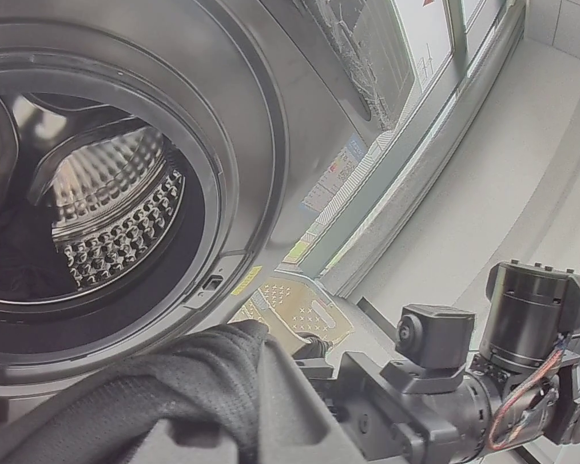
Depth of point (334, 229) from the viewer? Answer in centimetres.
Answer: Around 214 cm.
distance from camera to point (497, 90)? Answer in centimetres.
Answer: The depth is 205 cm.
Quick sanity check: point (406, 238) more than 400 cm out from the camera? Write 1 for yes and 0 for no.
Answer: 0
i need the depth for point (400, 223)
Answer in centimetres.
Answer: Around 221 cm.
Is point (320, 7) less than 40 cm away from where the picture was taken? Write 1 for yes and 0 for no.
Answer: 1
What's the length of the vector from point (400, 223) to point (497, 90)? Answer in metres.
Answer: approx 1.40 m
